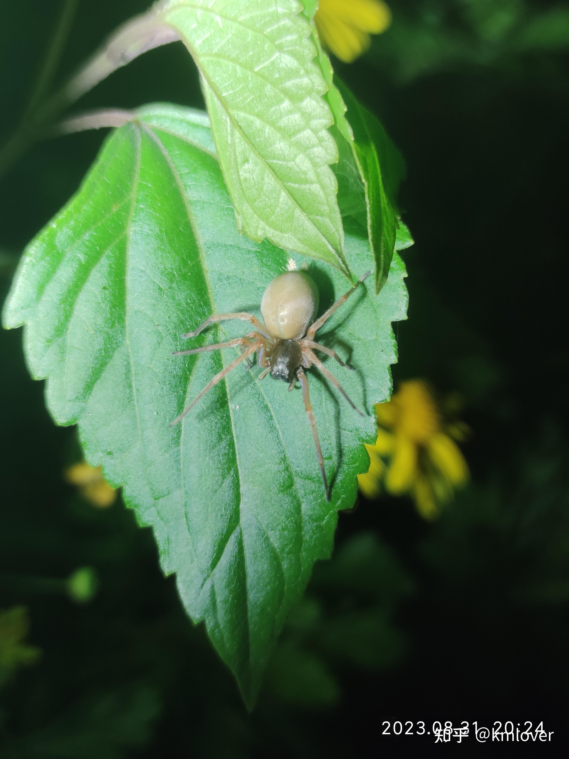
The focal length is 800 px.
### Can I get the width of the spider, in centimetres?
2.6 centimeters

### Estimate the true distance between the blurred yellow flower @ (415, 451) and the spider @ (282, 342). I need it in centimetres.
4.6 centimeters

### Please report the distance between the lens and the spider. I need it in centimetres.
9.6 centimeters

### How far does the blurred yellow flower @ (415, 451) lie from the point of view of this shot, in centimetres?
13.3 centimeters

